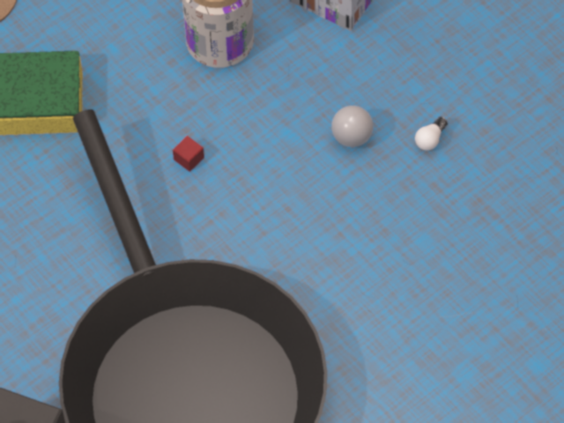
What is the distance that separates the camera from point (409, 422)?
80.52 inches

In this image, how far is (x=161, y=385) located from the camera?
2062mm

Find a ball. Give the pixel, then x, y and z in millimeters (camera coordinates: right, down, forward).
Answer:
(352,126), at (67, -81, 2157)

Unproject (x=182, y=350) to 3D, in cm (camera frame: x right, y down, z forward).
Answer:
(-9.1, 12.7, 207.9)

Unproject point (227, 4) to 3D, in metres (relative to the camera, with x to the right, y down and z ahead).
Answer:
(-0.051, -0.195, 2.142)

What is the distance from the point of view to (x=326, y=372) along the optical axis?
6.631ft

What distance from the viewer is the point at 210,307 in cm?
210.1

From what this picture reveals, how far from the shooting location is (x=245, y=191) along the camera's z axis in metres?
2.165

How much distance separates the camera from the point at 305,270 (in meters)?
2.123

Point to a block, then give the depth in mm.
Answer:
(188, 153), 2162 mm

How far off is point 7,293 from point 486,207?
1.509 feet

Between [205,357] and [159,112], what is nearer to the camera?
[205,357]

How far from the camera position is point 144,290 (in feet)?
6.830

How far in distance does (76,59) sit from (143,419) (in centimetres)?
37.5

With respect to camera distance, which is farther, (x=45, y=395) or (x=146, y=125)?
(x=146, y=125)

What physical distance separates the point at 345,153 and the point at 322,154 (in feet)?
0.073

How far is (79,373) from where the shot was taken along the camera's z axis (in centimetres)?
204.7

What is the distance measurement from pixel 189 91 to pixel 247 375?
31.6cm
